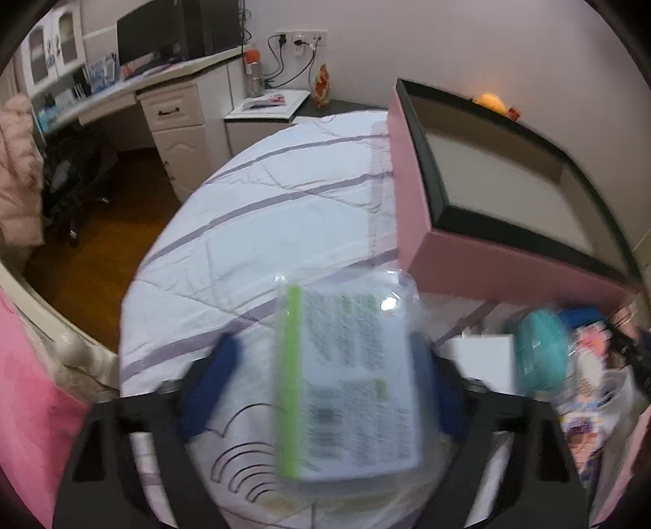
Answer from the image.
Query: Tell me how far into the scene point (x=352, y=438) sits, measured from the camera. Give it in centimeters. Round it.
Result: Maybe 7 centimeters.
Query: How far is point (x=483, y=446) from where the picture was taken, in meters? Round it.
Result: I'd say 0.04 meters.
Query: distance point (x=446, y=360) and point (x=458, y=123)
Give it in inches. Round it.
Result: About 11 inches, straight-line.
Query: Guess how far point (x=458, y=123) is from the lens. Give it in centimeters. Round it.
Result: Roughly 23 centimeters.
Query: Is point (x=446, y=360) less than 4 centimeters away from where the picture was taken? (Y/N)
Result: N
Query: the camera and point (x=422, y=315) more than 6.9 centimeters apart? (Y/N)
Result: Y
